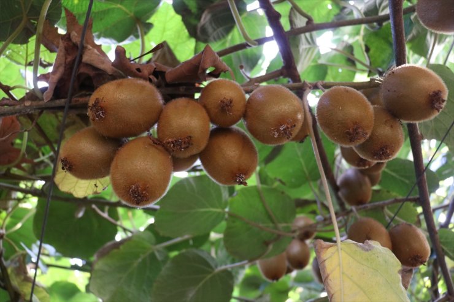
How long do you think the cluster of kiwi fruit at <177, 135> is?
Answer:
20.2cm
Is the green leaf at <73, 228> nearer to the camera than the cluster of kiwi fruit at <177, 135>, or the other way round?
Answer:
the cluster of kiwi fruit
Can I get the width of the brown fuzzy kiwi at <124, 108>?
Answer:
4.7cm
